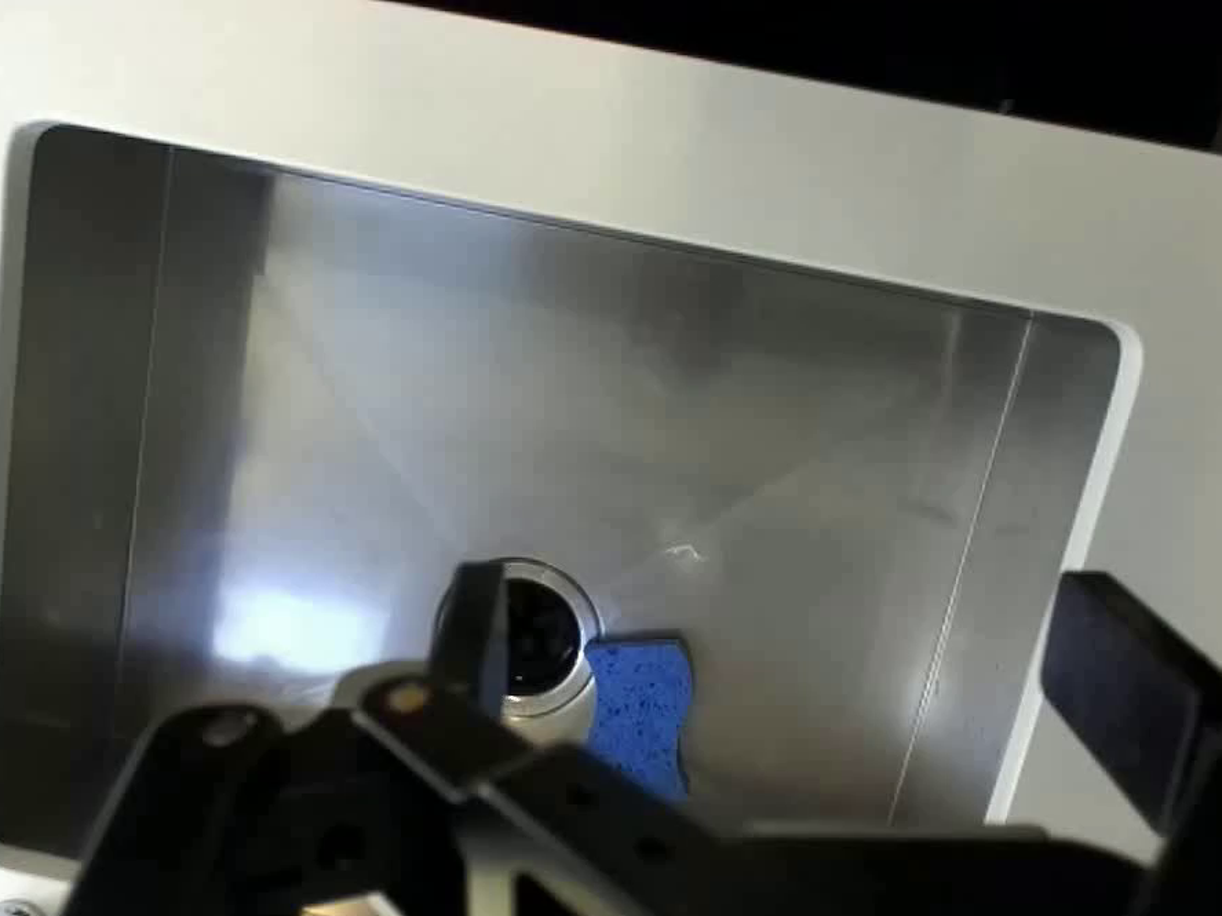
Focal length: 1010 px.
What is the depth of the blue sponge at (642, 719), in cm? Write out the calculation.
Actual size ≈ 6.3 cm
Edges: (594, 720), (685, 719)
Apparent size = √((685 − 594)² + (720 − 719)²) = 91 px
Depth = focal length × actual size / apparent size = 1010 × 6.3 / 91 = 69.9 cm
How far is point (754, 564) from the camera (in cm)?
69.1
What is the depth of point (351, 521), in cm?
70.7
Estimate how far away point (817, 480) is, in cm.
67.5
